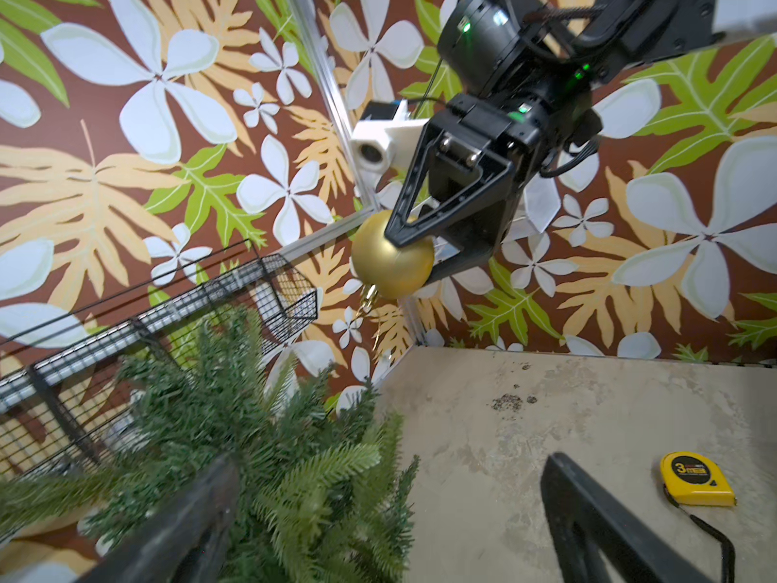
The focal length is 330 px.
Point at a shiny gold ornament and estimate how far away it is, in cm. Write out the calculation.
Position in the image: (396, 270)
Edges: (355, 235), (425, 281)
Size in the image = sqrt((425 - 355)**2 + (281 - 235)**2) = 84 px
Actual size ~ 5.4 cm
Distance = focal length * actual size / size in the image = 330 * 5.4 / 84 = 21.2 cm
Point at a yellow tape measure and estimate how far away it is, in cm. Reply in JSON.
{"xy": [693, 478], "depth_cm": 37.3}
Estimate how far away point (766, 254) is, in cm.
48.0
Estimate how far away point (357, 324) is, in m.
0.853
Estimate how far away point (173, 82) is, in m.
0.569
